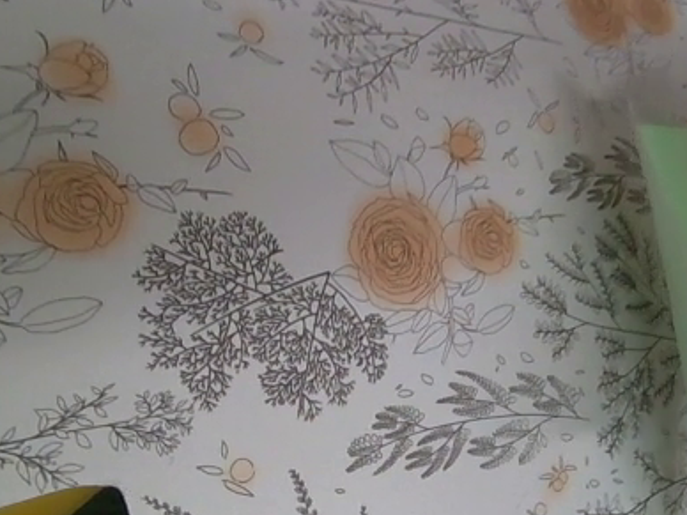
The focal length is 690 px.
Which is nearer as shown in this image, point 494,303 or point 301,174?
point 301,174

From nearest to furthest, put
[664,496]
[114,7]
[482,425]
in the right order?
[114,7] → [482,425] → [664,496]

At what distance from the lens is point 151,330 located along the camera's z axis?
7.95 inches

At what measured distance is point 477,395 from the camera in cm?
25.1

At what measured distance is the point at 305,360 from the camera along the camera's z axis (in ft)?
0.73

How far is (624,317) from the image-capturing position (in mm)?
294

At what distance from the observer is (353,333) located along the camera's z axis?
9.12 inches

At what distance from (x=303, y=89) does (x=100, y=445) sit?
129 millimetres

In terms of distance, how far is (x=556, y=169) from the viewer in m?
0.29

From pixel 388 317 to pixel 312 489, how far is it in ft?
0.20

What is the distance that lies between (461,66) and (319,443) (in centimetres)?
15.6

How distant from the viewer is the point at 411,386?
0.24m

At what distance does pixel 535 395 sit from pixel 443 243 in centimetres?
7.1

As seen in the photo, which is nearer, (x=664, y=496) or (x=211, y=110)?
(x=211, y=110)

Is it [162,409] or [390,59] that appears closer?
[162,409]

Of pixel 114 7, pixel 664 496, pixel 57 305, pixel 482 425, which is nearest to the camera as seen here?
pixel 57 305

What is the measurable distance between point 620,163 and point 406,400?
159 mm

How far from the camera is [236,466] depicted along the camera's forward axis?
0.678ft

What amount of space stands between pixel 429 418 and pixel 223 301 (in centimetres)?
8.3

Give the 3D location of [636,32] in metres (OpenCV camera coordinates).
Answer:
(0.146, -0.112, 0.332)

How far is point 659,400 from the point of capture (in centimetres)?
29.7

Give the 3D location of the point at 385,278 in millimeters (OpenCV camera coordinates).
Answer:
(15, 7, 241)

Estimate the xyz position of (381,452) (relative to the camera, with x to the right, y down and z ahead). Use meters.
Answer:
(0.013, 0.065, 0.229)
